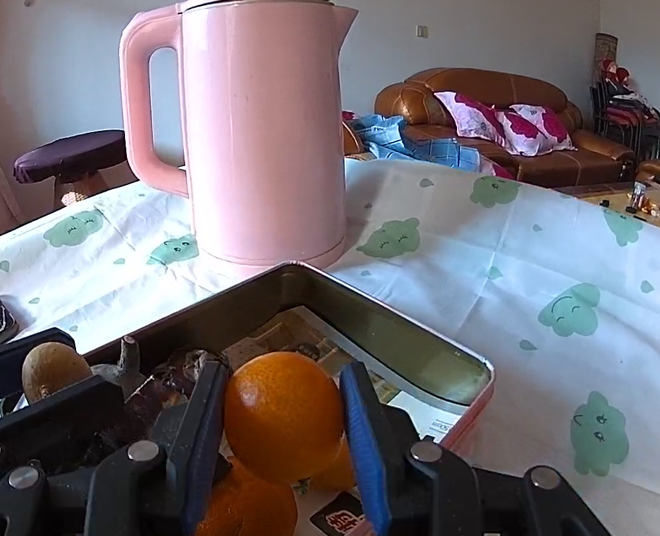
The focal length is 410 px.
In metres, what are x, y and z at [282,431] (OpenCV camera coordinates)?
(-0.012, 0.043, 0.101)

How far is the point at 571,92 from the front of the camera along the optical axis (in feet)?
10.779

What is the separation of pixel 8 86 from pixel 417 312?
2489mm

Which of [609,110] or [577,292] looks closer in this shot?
[577,292]

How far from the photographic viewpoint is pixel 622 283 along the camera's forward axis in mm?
285

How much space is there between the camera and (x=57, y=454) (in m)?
0.083

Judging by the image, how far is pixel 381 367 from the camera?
0.239m

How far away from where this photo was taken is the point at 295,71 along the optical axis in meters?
0.263

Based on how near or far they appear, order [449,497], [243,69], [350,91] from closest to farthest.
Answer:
[449,497] < [243,69] < [350,91]

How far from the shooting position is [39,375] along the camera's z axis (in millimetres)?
98

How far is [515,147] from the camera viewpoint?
7.396ft

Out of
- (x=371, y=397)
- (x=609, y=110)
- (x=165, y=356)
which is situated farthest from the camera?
(x=609, y=110)

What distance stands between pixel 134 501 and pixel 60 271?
1.113ft

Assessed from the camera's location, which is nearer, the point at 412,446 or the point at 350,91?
the point at 412,446

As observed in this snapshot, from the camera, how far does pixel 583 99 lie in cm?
338.4

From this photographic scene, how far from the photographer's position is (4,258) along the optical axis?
11.73 inches

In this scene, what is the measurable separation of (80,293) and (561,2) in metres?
4.380

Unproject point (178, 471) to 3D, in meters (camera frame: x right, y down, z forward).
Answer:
(-0.029, 0.041, 0.070)

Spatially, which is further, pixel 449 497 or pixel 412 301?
pixel 412 301

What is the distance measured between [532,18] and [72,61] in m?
3.582

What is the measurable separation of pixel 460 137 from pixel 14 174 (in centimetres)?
230.3

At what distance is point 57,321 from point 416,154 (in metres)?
1.301

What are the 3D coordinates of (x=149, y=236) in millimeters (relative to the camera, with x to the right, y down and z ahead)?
(-182, -32, 383)
